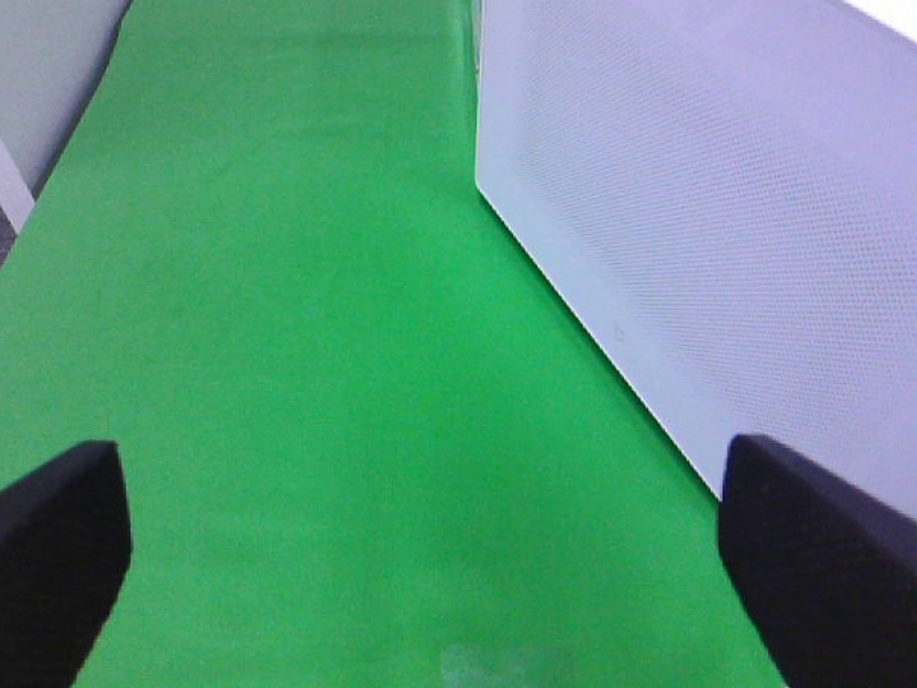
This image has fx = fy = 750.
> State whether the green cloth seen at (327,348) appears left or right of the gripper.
Left
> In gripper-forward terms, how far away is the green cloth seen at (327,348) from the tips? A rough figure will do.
13 inches
